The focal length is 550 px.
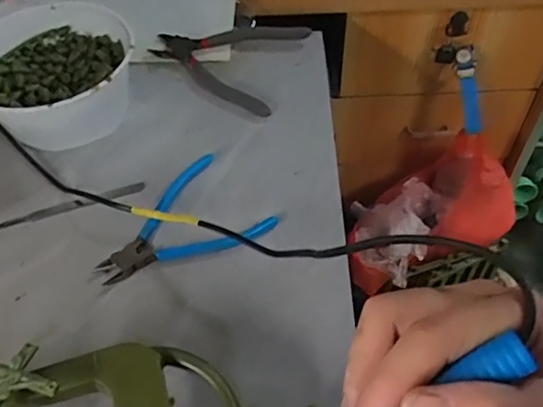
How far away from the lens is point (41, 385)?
0.318 m

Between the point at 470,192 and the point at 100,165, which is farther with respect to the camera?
the point at 470,192

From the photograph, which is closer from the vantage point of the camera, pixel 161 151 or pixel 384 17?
pixel 161 151

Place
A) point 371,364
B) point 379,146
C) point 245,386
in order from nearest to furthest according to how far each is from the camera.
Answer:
point 371,364 → point 245,386 → point 379,146

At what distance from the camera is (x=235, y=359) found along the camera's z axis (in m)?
0.406

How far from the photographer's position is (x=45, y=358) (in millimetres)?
411

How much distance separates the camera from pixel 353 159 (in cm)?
95.7

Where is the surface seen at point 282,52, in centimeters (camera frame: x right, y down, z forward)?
(1.3, -17.6, 64.1)

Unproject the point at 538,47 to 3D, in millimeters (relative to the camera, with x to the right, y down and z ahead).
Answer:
(381, -223, 783)

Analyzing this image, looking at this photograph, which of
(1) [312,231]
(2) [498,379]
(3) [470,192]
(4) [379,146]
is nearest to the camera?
(2) [498,379]

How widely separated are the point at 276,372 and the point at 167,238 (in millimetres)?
148

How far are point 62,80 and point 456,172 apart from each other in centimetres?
62.7

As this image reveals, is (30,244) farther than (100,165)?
No

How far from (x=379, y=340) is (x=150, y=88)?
447mm

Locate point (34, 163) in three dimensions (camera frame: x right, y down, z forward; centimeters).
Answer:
(-22.9, -3.9, 53.2)

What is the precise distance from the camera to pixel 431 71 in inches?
32.28

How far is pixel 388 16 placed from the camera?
739 millimetres

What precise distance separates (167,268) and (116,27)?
29.0 cm

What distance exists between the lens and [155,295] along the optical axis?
0.438 m

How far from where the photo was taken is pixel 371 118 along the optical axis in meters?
0.876

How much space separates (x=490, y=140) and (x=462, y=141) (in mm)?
115

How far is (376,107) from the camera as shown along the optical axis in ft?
2.810

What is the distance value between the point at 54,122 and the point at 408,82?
1.765ft
